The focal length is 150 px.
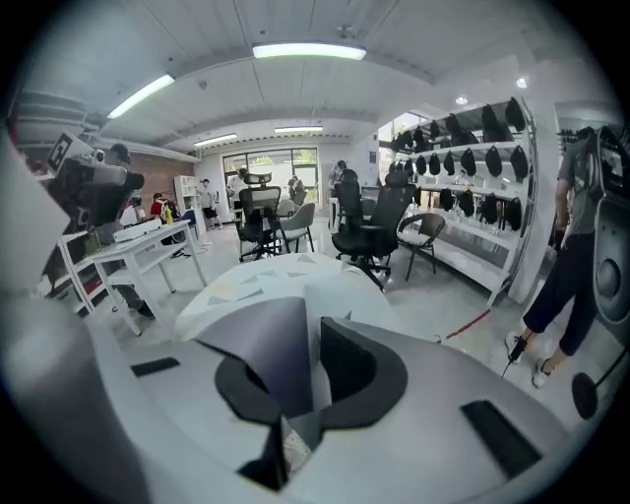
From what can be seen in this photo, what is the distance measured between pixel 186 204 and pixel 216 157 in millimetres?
1841

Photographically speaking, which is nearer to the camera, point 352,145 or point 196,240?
point 196,240

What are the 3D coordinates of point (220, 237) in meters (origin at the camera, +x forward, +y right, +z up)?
(3.548, -2.490, 0.228)

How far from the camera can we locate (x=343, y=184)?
1604 mm

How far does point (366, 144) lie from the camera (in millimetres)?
4358

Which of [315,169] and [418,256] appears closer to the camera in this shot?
[418,256]

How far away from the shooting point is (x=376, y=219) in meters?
1.496

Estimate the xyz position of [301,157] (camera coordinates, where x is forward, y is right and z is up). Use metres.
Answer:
(4.394, -0.401, 2.906)

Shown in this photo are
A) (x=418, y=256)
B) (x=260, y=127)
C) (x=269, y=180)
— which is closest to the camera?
(x=269, y=180)

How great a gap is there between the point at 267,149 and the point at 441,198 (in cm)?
489.0

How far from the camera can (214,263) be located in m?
2.136

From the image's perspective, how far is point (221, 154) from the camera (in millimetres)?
4073

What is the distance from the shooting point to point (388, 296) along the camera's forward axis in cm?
124.2

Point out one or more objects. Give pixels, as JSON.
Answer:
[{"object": "cloth", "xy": [275, 285]}]

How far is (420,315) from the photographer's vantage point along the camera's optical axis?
3.209 feet

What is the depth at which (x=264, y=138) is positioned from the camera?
160.04 inches

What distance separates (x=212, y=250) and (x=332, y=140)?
15.521 ft

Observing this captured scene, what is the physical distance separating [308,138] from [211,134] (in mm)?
2915
